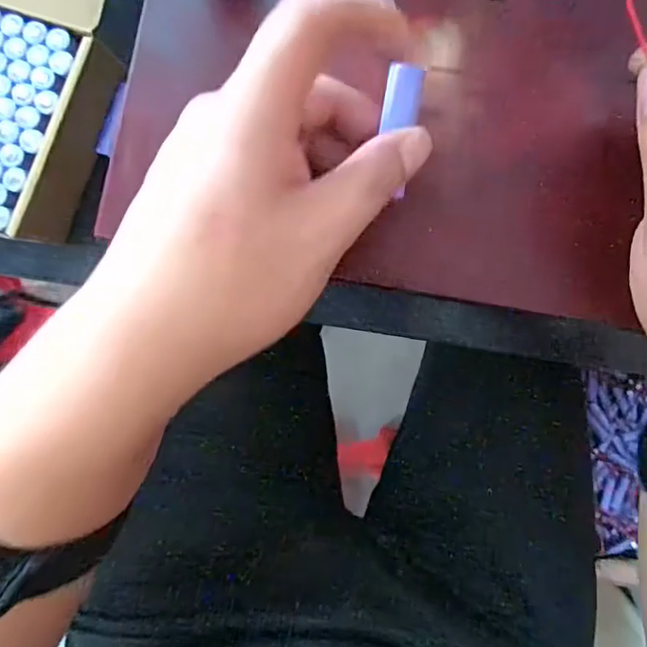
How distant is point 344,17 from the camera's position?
0.509ft

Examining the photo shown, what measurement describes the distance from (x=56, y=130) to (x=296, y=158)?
22.4 cm

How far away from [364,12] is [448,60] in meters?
0.091

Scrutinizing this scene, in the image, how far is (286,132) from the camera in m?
0.162

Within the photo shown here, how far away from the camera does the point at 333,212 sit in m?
0.180

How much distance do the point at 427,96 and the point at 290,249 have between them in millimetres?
114

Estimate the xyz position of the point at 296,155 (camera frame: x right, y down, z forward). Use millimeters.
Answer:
(-8, -54, 168)

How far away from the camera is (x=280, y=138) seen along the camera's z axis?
0.161 meters

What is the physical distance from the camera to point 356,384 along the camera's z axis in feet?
3.525

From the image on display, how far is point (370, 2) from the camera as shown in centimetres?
15.7

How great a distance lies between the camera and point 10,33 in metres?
0.323

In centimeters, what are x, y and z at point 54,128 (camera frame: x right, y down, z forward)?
(-15.7, -11.7, 32.3)

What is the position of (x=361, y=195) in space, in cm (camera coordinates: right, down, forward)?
(1.4, -4.5, 18.3)

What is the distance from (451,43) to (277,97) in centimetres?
12.5

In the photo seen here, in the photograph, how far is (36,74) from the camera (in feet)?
1.066

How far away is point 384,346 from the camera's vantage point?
1.079 m
